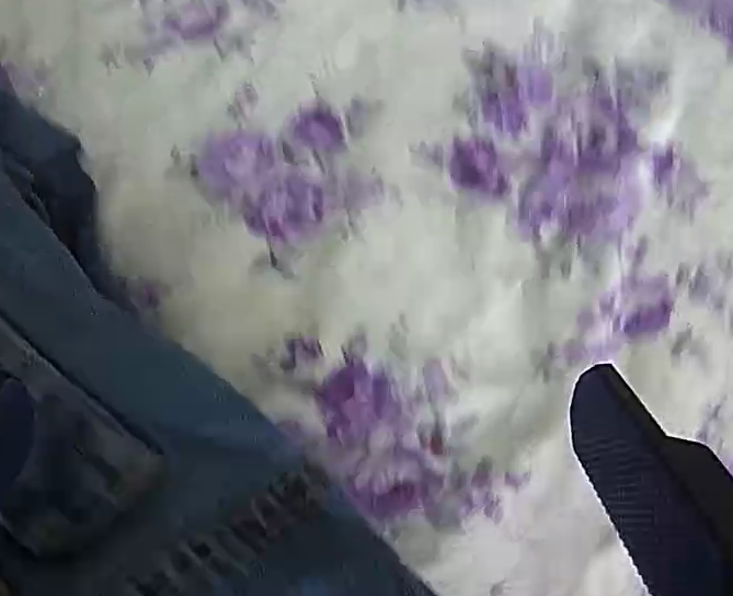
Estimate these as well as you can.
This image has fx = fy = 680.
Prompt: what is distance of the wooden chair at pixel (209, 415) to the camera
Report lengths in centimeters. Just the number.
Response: No wooden chair in this image

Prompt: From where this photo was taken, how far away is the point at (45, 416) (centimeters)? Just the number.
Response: 11.5

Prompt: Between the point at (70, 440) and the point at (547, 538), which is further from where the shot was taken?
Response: point at (547, 538)

